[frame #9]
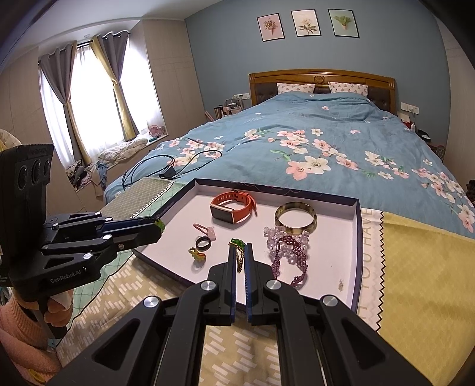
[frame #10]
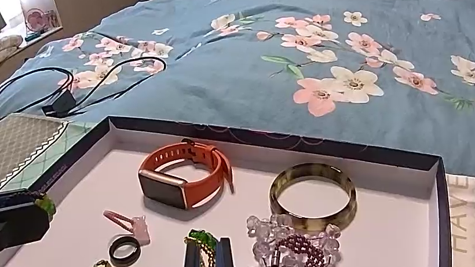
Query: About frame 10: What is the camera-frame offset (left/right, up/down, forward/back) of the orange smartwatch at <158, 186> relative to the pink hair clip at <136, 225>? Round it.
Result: right 1 inch, up 1 inch, forward 1 inch
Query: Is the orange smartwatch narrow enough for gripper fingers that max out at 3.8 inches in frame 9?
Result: yes
